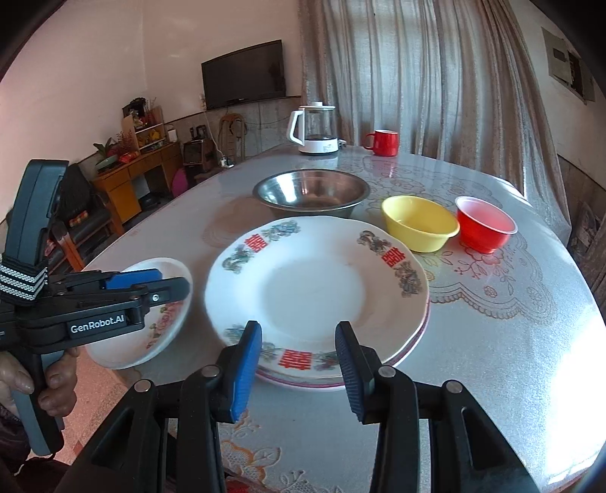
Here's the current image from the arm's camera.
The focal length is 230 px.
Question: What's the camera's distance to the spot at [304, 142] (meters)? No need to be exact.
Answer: 0.66

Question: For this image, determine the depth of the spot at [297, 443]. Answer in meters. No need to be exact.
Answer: 0.13

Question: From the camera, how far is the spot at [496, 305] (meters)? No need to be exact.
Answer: 0.20

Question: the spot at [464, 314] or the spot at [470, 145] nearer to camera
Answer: spot at [464, 314]

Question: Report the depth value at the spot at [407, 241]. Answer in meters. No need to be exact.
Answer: 0.27

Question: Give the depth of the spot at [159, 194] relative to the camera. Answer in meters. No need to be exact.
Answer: 2.66

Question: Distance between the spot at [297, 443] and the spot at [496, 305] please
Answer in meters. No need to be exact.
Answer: 0.26

